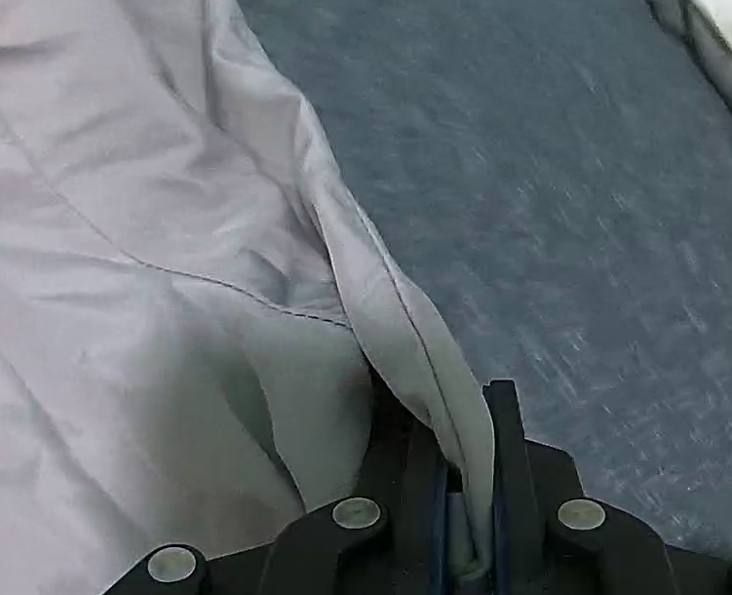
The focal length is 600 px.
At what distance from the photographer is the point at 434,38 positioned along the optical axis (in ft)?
1.246

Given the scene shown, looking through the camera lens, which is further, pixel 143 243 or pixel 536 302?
pixel 536 302

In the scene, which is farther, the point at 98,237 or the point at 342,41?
the point at 342,41

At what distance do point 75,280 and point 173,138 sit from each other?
59 millimetres

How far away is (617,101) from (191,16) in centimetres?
31.8

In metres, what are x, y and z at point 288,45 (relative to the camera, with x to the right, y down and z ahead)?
(-0.051, -0.152, 0.346)

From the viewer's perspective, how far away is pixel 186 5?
210 mm

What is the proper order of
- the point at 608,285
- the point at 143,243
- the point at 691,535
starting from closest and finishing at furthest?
the point at 143,243 < the point at 691,535 < the point at 608,285

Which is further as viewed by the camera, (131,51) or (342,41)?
(342,41)

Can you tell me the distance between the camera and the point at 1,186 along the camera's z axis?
193mm

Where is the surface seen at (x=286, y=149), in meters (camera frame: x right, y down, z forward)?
(-0.029, -0.052, 0.210)

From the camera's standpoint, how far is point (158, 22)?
0.209 m

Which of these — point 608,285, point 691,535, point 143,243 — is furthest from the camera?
point 608,285

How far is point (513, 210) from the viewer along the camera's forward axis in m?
0.341

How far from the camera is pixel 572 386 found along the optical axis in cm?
30.2

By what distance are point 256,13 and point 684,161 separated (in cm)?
31.8

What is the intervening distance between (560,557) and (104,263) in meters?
0.169

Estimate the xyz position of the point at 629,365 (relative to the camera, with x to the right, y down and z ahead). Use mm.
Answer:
(146, 40, 314)

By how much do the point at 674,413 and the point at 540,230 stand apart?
133 mm

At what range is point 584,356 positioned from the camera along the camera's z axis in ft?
1.019

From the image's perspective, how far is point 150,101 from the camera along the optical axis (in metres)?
0.198

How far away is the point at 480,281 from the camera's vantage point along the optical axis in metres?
0.317

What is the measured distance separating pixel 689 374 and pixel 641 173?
0.145 metres
